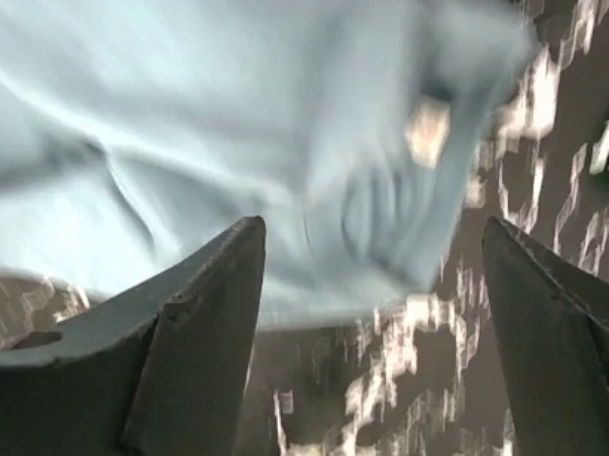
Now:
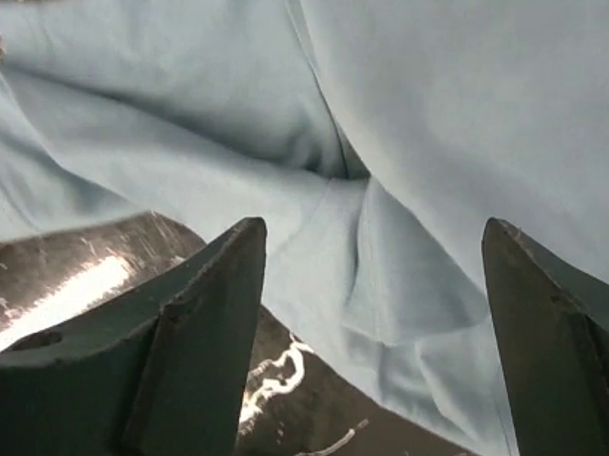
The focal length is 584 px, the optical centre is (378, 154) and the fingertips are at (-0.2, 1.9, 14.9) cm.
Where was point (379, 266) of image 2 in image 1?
[149, 209]
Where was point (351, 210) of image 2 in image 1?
[104, 180]
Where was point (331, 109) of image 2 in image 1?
[63, 119]
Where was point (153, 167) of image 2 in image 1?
out of view
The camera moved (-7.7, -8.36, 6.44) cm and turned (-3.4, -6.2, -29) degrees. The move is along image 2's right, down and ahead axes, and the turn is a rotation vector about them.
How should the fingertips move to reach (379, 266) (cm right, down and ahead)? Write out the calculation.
Same point in image 1: (149, 209)
Lens distortion: small
Without the rotation = (149, 209) rotated by (3.4, 6.2, 29) degrees = (227, 76)
Parallax in y = 76 - 266 = -190 px
Pixels from centre = 76 - 154 = -78 px
Depth = (focal length * move down - pixels from centre * move ahead) / parallax = (584 * (-8.36) - (-78) * 6.44) / (-190) = (-4882.24 - (-502.32)) / (-190) = -4379.92 / (-190) = 23.1 cm
Right of the camera = (x - centre x) * depth / focal length = (379 - 378) * 23.1 / 584 = 0.0 cm
Down from the camera = (y - centre y) * depth / focal length = (266 - 154) * 23.1 / 584 = 4.4 cm
Offset = (right, down, depth) - fingertips = (0.0, 4.4, 23.1) - (-0.2, 1.9, 14.9) = (0.2, 2.5, 8.2) cm
Between the fingers? no
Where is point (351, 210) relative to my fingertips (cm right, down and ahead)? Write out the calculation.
Same point in image 1: (104, 180)
Lens distortion: small
Without the rotation = (104, 180) rotated by (3.4, 6.2, 29) degrees = (203, 31)
Parallax in y = 31 - 210 = -179 px
Pixels from centre = 31 - 154 = -123 px
Depth = (focal length * move down - pixels from centre * move ahead) / parallax = (584 * (-8.36) - (-123) * 6.44) / (-179) = (-4882.24 - (-792.12)) / (-179) = -4090.12 / (-179) = 22.8 cm
Right of the camera = (x - centre x) * depth / focal length = (351 - 378) * 22.8 / 584 = -1.1 cm
Down from the camera = (y - centre y) * depth / focal length = (210 - 154) * 22.8 / 584 = 2.2 cm
Offset = (right, down, depth) - fingertips = (-1.1, 2.2, 22.8) - (-0.2, 1.9, 14.9) = (-0.9, 0.3, 7.9) cm
Between the fingers? no
